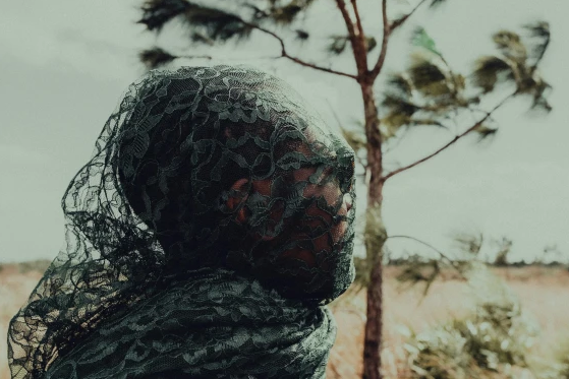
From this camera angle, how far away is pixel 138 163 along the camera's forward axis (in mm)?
1206

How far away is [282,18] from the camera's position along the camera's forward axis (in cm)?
472

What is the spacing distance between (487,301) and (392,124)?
2.10 meters

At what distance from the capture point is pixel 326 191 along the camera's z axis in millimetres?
1231

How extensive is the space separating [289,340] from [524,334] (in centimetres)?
537

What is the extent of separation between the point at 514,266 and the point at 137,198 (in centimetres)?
2816

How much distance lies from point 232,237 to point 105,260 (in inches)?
13.9

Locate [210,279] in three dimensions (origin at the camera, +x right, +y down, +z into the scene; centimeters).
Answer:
(-18, 22, 115)

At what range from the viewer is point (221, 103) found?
1.18 metres

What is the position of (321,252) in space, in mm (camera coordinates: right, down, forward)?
(93, 160, 1228)

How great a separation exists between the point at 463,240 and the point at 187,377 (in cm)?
380

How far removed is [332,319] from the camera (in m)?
1.50

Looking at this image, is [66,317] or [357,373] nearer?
[66,317]

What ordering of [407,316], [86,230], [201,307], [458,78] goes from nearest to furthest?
1. [201,307]
2. [86,230]
3. [458,78]
4. [407,316]

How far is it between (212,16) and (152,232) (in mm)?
3778

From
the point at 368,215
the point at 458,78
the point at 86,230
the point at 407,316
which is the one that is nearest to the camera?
the point at 86,230

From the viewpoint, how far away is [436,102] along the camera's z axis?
4.92 meters

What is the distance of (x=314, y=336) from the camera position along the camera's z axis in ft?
4.34

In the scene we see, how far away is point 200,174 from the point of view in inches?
46.0

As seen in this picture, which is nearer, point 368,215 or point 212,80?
point 212,80

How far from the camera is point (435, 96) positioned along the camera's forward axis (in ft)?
16.1

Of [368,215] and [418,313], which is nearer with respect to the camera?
[368,215]

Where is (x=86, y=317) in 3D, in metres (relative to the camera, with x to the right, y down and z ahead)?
(-0.49, 0.32, 1.19)
